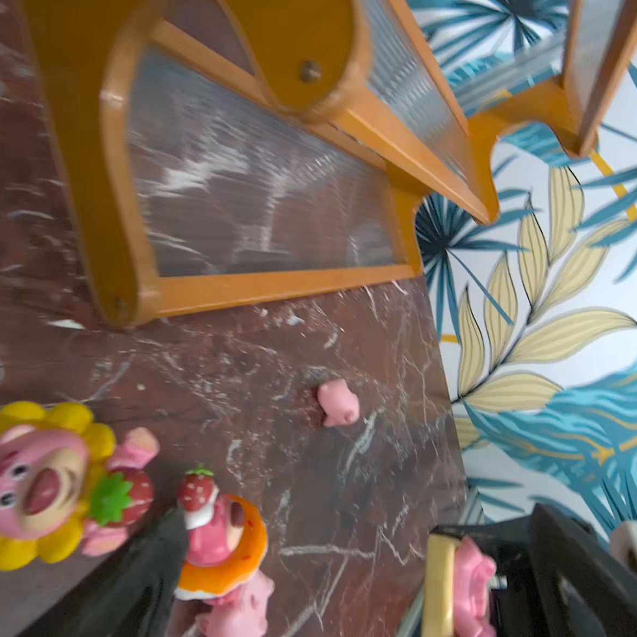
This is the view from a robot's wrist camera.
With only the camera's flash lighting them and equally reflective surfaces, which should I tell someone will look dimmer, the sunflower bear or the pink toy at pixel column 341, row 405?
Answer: the pink toy
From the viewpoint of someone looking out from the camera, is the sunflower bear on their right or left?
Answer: left
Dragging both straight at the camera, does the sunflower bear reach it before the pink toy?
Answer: yes
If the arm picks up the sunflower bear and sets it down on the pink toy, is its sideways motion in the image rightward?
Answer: yes
